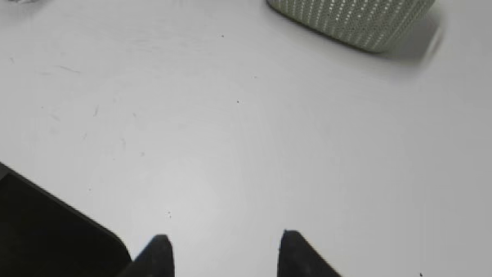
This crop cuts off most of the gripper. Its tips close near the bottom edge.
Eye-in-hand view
In the wrist-mounted camera's frame, is an up or a down shift needed to point at the basket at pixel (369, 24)? Answer in a sentence. -> Judging by the wrist camera, the tool tip reaches alignment with the basket by moving up.
State the lateral offset of the basket with respect to the gripper tips. Answer in a sentence. -> The side-to-side move that centers the gripper on the basket is 16.1 cm to the right.
